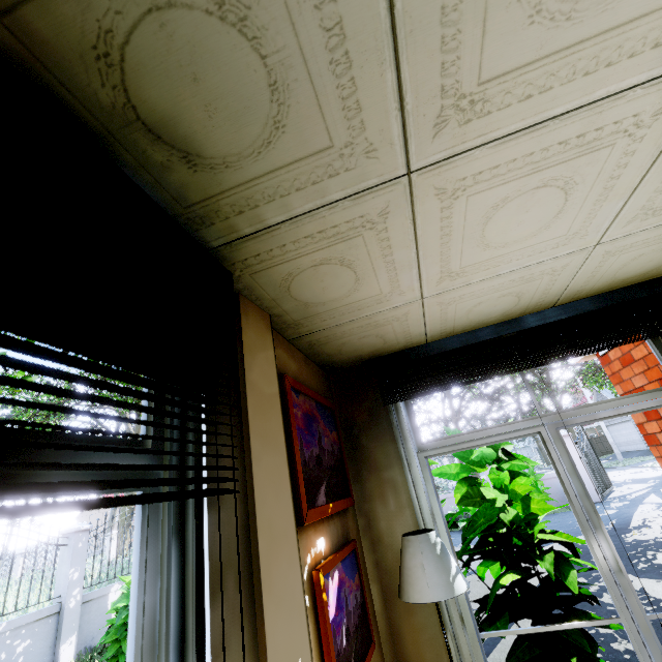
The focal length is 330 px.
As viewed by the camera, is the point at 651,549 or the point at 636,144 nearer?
the point at 636,144

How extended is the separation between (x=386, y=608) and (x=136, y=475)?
2.31 m

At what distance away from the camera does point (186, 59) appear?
782 mm

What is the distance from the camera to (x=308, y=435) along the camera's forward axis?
196cm

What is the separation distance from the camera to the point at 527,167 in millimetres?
1272

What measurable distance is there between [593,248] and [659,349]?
1.19m

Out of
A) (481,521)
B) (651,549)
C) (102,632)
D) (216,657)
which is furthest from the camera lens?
(102,632)

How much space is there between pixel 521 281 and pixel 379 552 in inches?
85.2

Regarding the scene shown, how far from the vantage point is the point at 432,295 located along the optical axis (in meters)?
2.07

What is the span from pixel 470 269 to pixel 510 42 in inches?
44.0

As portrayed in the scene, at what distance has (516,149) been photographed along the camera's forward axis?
1.19 m

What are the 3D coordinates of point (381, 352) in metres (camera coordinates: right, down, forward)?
(0.42, 0.18, 2.79)

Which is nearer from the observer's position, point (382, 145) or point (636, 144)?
point (382, 145)

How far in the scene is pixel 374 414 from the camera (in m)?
2.83

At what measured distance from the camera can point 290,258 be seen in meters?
1.49

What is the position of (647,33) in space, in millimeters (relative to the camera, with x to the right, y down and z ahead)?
(880, -828, 922)

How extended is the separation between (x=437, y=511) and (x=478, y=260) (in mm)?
1855

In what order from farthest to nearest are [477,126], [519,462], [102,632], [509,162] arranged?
[102,632] > [519,462] > [509,162] > [477,126]

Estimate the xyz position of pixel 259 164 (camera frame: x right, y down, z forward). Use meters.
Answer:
(-0.23, -0.53, 1.06)

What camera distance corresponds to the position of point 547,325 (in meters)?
2.56

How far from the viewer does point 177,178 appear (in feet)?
3.43

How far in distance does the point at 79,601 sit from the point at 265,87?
10101 millimetres

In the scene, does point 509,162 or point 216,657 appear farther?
point 509,162
